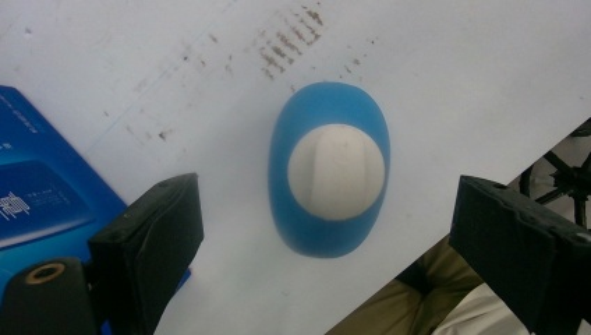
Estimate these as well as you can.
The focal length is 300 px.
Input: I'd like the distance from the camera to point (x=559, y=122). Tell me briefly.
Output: About 11.1 inches from the camera.
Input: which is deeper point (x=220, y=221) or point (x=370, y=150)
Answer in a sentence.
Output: Point (x=220, y=221) is more distant.
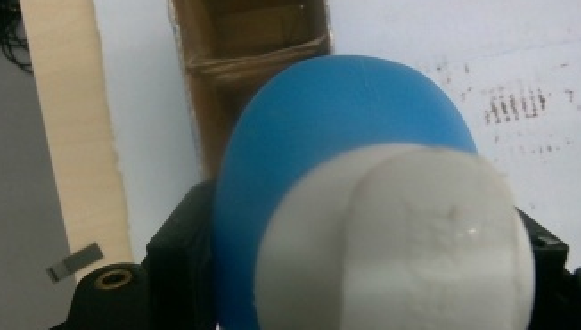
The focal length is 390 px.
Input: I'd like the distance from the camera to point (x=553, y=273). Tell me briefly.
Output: About 2.8 inches from the camera.
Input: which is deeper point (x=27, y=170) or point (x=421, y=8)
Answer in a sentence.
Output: Point (x=27, y=170) is more distant.
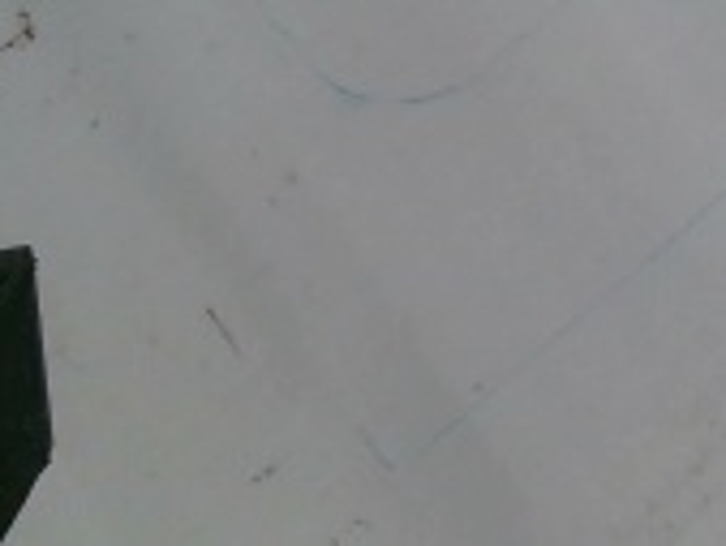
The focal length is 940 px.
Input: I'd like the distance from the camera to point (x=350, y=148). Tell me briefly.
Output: About 10.2 inches from the camera.
